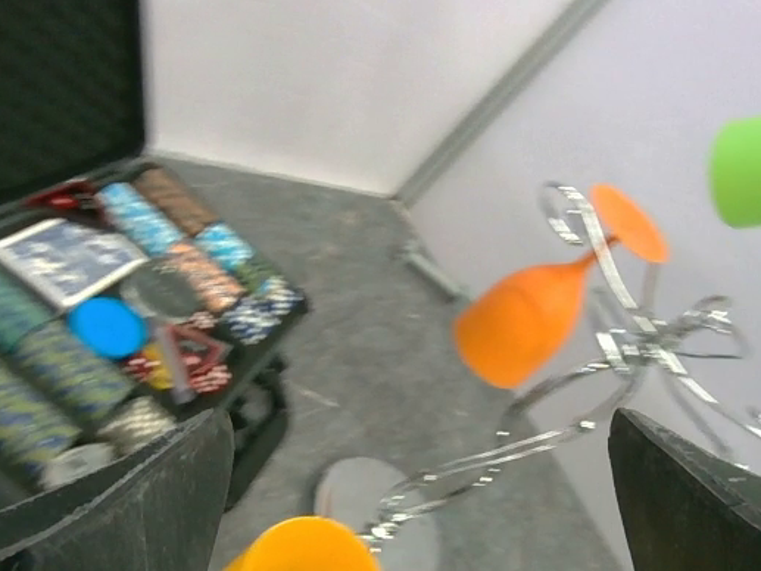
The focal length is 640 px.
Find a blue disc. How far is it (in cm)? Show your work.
Pixel: (103, 320)
Edge pixels: (81, 303), (136, 350)
Size in the image = √((136 − 81)² + (350 − 303)²) = 72 px
True size ≈ 5.0 cm
Distance from the camera = focal length × true size ÷ size in the image = 640 × 5.0 ÷ 72 = 44.4 cm
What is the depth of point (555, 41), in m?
0.888
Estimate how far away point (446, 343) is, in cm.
87.4
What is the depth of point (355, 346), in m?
0.734
